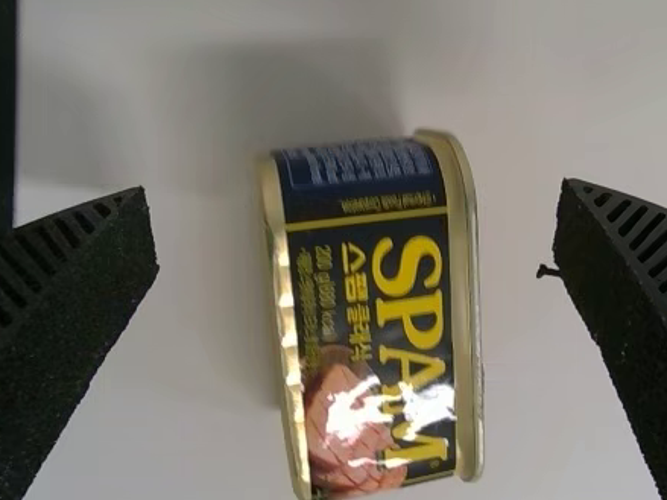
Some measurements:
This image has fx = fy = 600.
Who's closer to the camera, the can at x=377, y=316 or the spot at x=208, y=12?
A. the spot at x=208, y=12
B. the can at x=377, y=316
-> B
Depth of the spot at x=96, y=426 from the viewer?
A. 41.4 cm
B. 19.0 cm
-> B
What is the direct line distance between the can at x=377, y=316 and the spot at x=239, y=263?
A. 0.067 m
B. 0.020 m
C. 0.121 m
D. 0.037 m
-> A
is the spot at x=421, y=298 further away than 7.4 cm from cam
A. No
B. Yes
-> B
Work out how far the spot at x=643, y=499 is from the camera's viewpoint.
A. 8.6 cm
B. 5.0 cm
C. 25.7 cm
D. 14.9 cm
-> C
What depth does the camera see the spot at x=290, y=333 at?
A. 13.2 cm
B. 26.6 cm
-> A
